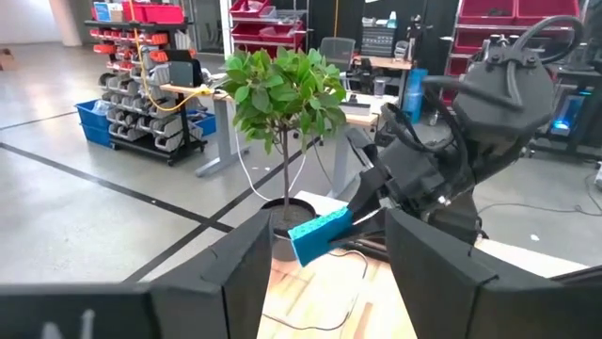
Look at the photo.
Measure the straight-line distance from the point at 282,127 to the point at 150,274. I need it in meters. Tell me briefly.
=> The 3D distance between the point at 282,127 and the point at 150,274 comes to 1.60 metres.
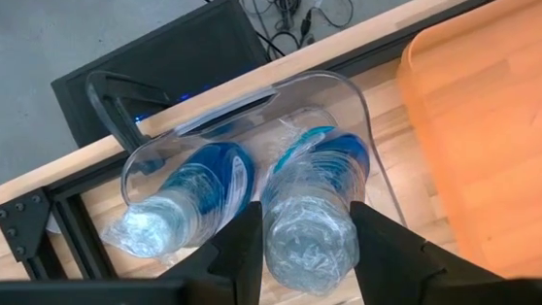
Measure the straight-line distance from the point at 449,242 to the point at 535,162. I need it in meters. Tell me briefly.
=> The 3D distance between the point at 449,242 and the point at 535,162 comes to 0.10 metres.
